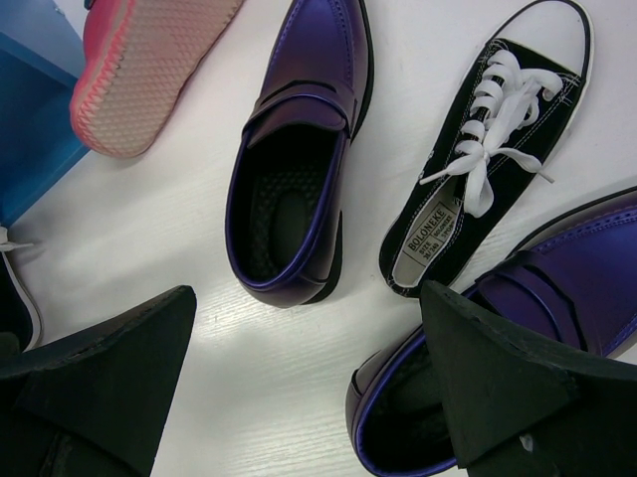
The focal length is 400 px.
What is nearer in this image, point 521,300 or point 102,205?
point 521,300

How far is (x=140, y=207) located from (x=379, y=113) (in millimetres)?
253

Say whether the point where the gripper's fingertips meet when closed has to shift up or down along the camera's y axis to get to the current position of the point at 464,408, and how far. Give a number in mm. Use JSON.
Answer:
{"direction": "down", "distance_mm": 26}

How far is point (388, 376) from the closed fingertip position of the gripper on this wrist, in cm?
11.3

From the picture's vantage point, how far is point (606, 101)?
1.008 ft

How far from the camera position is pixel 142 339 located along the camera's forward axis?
0.106 m

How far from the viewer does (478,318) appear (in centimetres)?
10.2

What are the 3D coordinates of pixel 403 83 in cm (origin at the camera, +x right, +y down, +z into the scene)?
(7.4, -14.0, 34.8)

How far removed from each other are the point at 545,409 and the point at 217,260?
1.094ft

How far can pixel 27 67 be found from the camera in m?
0.442

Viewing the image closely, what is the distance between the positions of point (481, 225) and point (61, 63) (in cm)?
37.7

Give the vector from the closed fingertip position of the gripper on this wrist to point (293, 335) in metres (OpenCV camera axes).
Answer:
(-0.019, 0.064, 0.197)

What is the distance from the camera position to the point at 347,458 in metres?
0.323

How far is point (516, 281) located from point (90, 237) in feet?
1.310

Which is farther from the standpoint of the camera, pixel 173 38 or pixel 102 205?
pixel 102 205

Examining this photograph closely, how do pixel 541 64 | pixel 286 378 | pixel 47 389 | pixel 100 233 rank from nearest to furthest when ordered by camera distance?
1. pixel 47 389
2. pixel 541 64
3. pixel 286 378
4. pixel 100 233

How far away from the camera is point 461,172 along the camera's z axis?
0.243 metres

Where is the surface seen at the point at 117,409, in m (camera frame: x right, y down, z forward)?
(-0.048, 0.040, 0.093)

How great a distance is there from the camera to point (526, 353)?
7.9 cm

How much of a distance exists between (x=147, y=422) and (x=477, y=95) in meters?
0.271

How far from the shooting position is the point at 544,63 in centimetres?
27.9

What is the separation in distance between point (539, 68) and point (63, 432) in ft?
1.082

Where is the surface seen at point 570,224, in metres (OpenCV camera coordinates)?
(0.173, -0.012, 0.269)

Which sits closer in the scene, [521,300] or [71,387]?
[71,387]

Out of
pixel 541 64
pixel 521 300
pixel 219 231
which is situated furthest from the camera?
pixel 219 231

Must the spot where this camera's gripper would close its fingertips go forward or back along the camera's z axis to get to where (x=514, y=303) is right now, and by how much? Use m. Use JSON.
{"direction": "forward", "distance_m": 0.074}

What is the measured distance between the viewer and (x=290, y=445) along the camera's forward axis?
336 millimetres
